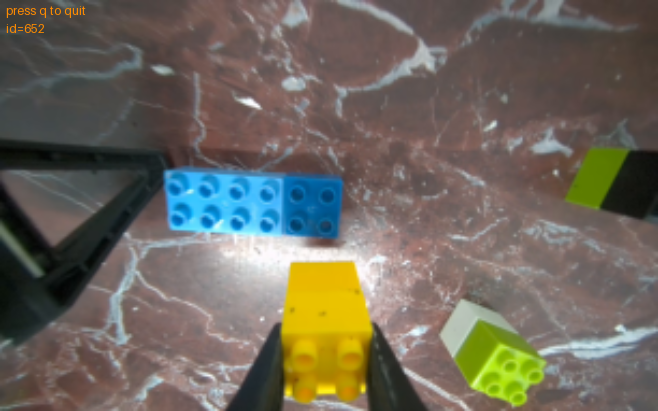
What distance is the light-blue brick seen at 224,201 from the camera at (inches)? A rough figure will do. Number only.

5

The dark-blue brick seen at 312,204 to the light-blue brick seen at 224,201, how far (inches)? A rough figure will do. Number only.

2

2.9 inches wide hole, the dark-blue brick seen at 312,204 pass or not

Yes

